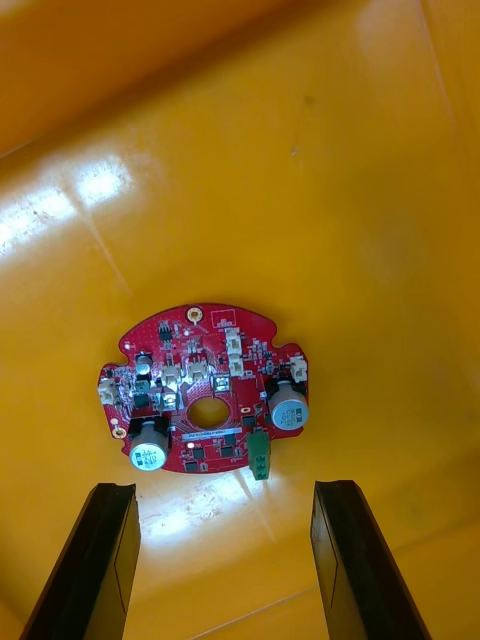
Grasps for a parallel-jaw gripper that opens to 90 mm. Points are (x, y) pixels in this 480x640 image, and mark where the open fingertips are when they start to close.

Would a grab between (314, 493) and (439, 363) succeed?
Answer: No

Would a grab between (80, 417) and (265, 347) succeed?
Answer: No

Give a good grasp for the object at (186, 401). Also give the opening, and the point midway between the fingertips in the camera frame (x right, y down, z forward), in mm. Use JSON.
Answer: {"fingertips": [[216, 478], [333, 339]], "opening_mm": 88, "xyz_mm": [20, 47, 182]}

